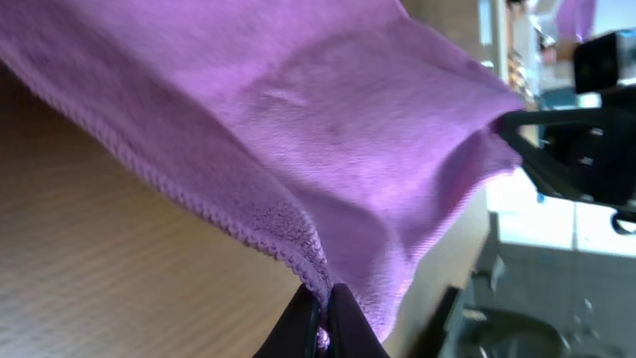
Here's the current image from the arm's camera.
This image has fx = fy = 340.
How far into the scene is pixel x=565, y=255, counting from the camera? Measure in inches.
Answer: 110.8 in
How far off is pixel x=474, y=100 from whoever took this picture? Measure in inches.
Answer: 9.4 in
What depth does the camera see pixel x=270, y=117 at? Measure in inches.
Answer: 7.7 in
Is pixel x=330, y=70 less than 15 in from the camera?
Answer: Yes
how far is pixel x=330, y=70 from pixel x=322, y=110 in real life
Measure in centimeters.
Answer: 3.9 cm
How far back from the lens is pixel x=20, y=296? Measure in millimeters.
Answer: 117 mm
